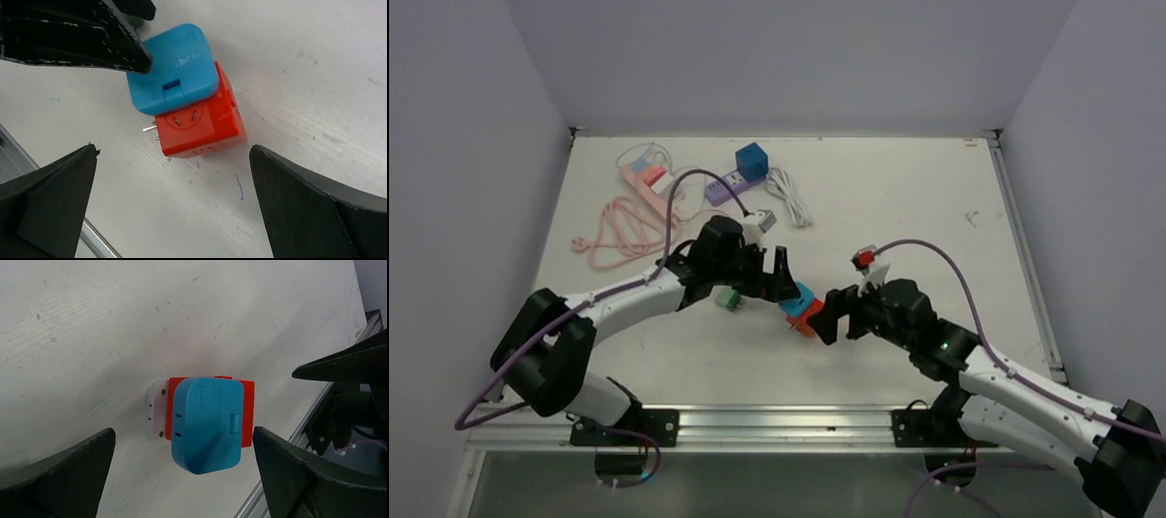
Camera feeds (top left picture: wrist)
- how far ahead of the gripper tips is the red socket cube at pixel column 200, row 125 along its axis
[m] Tell me briefly.
- The red socket cube at pixel column 200, row 125 is 0.037 m ahead.
- Is the red socket cube at pixel column 200, row 125 to your left, gripper-wise?
- Nope.
